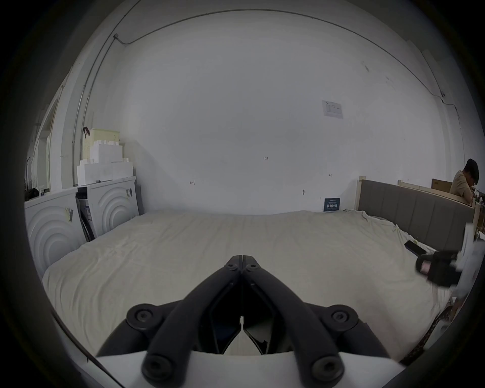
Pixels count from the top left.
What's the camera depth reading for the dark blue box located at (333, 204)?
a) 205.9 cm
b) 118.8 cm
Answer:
b)
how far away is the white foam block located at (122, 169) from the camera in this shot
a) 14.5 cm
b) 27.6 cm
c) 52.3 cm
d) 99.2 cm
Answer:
d)
